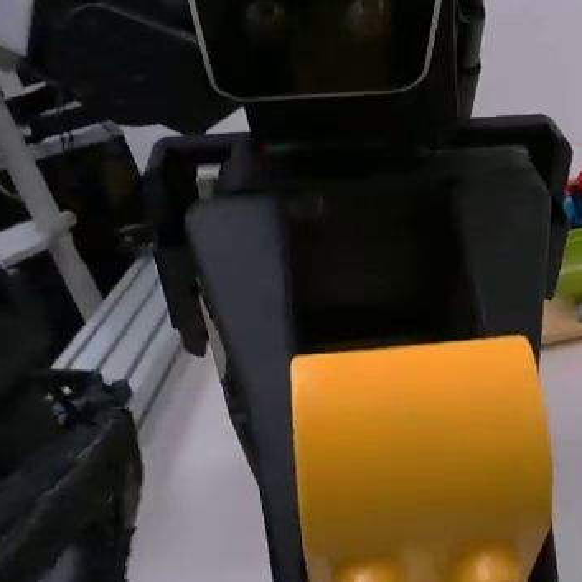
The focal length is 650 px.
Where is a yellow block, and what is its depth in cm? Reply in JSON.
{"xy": [421, 439], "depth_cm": 7.8}
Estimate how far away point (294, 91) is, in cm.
13.0
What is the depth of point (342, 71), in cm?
12.6
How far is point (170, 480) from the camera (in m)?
0.085
